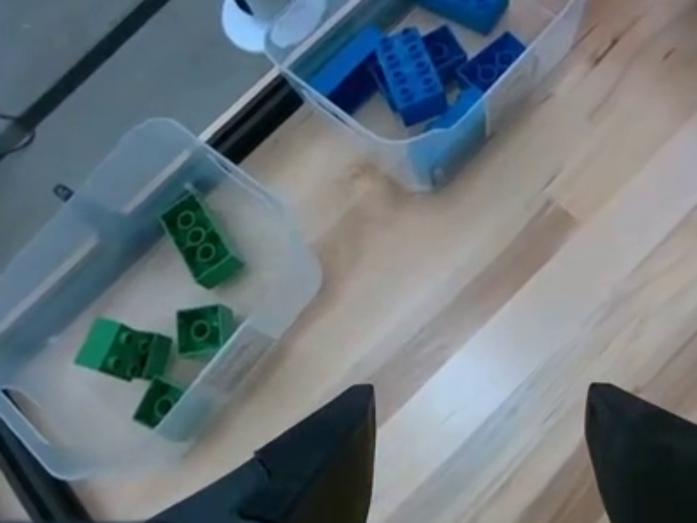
> gripper aperture needed for the green brick near (x=192, y=230) in centimeters? Round it. Say it as you would aloud.
three centimetres
> Depth to the green brick near (x=192, y=230), please. I need it in centimeters. Round it. Say it as you would aloud.
forty centimetres
